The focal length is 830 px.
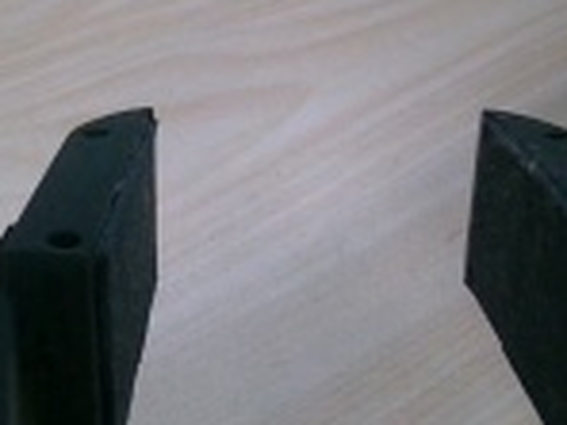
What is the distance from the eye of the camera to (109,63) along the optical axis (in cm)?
23.1

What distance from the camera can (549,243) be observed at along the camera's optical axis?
0.09m

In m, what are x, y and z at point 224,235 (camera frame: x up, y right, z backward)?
(-0.006, -0.015, -0.204)

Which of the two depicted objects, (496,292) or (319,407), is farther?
(319,407)

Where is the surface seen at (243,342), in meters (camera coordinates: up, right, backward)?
(-0.029, -0.009, -0.189)

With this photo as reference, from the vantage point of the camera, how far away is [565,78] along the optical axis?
251 mm

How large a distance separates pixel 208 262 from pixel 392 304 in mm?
45

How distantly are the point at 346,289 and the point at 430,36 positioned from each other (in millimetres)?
94

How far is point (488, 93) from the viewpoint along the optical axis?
9.55 inches

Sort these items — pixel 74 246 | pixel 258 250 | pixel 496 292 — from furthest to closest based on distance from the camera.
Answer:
pixel 258 250 > pixel 496 292 > pixel 74 246

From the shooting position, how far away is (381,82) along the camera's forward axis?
24.0 cm

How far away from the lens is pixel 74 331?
0.08m

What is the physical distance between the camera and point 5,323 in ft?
0.24

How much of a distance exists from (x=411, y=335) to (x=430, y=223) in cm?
3.2

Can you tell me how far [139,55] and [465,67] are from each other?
0.10 meters

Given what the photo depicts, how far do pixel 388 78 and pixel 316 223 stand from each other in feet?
0.19

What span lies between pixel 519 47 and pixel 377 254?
0.09m

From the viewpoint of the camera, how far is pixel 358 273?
20.3cm

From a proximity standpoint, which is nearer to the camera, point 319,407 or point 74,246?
point 74,246

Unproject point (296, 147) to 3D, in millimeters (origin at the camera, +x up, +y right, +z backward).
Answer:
(17, 3, -223)

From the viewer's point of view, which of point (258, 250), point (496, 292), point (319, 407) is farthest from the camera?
point (258, 250)

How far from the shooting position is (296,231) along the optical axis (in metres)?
0.21

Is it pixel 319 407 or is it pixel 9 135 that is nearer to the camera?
pixel 319 407
